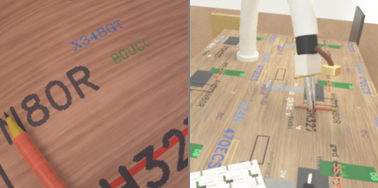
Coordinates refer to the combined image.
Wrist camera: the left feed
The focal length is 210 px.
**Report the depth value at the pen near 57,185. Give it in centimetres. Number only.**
10.7

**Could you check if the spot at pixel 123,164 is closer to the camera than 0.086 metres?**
No

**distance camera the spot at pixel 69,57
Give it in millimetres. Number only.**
138

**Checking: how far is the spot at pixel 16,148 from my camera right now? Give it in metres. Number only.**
0.121

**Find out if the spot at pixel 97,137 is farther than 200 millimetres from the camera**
No

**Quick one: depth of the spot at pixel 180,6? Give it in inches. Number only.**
6.2

